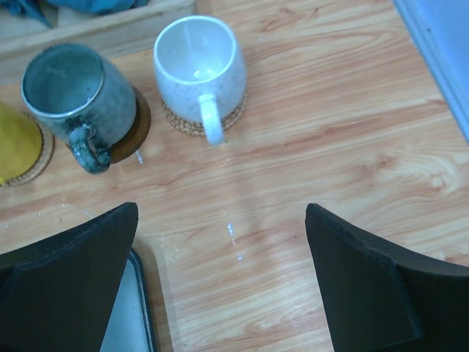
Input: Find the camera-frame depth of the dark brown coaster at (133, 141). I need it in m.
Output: 0.336 m.
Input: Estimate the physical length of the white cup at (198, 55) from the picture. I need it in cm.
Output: 12.6 cm.
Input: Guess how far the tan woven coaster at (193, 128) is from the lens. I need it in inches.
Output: 13.5 in.
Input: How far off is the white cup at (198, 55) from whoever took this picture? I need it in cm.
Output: 31.0 cm.
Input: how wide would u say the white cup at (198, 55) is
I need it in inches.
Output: 3.5 in.
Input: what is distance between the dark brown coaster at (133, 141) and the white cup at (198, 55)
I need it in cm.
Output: 12.4 cm.
